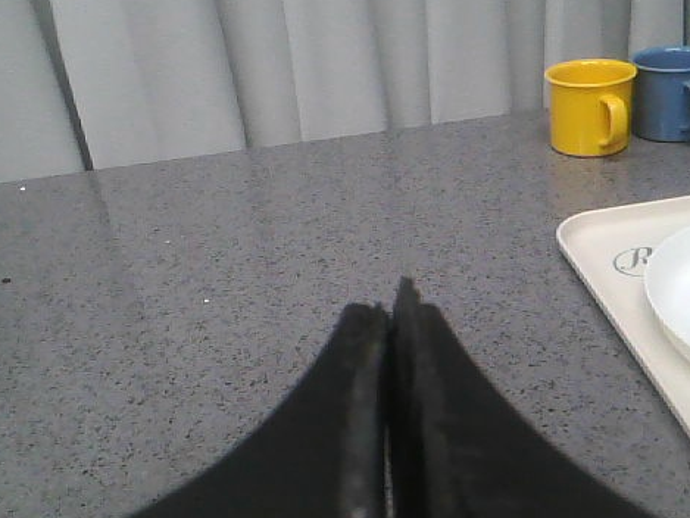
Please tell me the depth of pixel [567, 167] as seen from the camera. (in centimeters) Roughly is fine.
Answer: around 60 centimeters
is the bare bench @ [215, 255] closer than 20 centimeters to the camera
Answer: no
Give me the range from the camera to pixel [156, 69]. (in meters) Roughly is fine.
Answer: around 0.69 meters
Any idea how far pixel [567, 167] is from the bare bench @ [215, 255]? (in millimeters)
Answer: around 301 millimeters
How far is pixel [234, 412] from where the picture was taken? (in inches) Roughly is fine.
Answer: around 15 inches
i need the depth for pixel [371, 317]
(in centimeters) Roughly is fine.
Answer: around 12 centimeters
